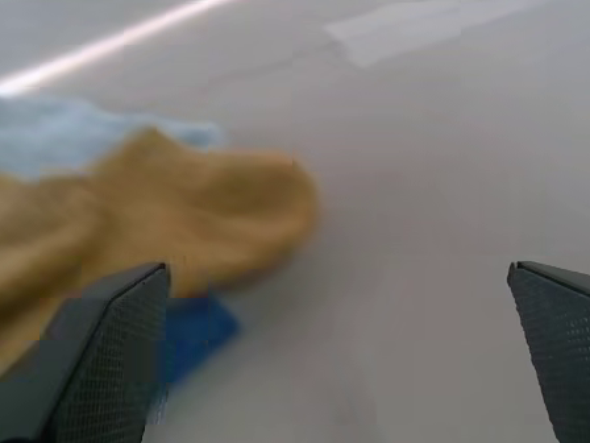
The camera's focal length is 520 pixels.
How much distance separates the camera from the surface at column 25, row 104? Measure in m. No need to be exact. 0.26 m
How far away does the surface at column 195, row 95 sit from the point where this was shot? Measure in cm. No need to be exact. 28 cm
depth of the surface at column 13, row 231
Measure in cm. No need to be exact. 17 cm
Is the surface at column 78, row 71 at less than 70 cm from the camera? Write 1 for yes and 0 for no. 1
